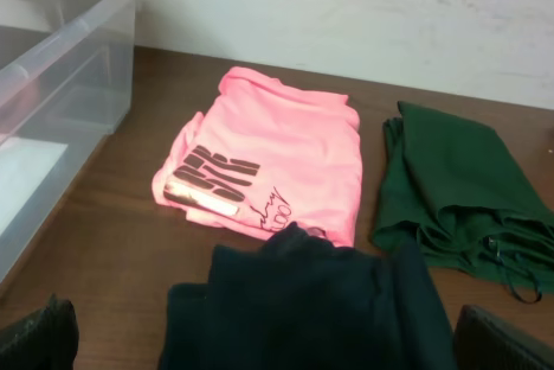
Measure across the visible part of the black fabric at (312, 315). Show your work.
Real size ~ 17.5 cm
Endpoints: (168, 316), (444, 315)
Apparent size = sqrt((444 - 168)**2 + (316 - 315)**2) = 276 px
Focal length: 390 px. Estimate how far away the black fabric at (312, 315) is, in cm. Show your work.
Depth = focal length * real size / apparent size = 390 * 17.5 / 276 = 24.7 cm
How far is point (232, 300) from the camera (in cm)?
24.6
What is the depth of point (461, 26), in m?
0.559
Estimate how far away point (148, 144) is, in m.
0.395
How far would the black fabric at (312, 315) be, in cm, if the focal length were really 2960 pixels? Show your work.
Depth = focal length * real size / apparent size = 2960 * 17.5 / 276 = 187.7 cm
